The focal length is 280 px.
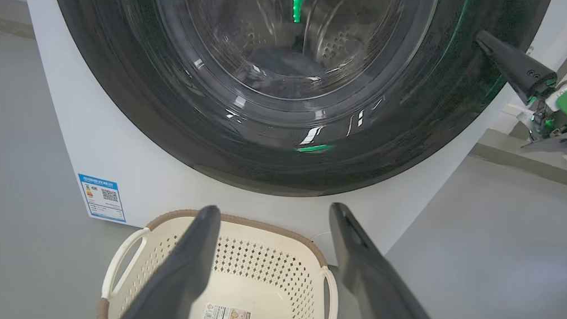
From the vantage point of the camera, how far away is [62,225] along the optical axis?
19.66 inches

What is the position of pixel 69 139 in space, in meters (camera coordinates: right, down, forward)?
(-0.314, -0.029, 0.393)

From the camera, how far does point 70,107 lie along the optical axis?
357 mm

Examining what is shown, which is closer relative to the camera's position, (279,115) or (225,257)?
(279,115)

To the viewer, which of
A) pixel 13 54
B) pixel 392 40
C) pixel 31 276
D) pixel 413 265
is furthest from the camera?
pixel 13 54

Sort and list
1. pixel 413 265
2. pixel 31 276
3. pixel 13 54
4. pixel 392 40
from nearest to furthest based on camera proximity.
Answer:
pixel 392 40
pixel 31 276
pixel 413 265
pixel 13 54

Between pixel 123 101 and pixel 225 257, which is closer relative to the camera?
pixel 123 101

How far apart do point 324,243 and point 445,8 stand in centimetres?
39.8

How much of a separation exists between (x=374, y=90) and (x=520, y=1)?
14.5cm

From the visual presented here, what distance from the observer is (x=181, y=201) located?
1.508 ft

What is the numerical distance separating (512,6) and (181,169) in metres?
0.420

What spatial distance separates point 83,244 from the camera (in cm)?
48.3

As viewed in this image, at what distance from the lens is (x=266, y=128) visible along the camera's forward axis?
1.147 feet

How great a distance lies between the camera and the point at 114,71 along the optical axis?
0.933ft

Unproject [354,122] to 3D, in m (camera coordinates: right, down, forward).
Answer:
(0.084, -0.044, 0.330)

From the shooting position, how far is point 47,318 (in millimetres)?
384

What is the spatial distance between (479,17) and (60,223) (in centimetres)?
69.5

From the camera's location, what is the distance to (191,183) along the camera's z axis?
0.431m

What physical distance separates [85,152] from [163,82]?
0.677 ft

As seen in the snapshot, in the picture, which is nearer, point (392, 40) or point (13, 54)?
point (392, 40)

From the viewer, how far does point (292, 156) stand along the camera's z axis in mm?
349

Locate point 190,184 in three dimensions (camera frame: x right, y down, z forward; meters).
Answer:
(-0.147, 0.040, 0.433)

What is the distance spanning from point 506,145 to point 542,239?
1.807 feet
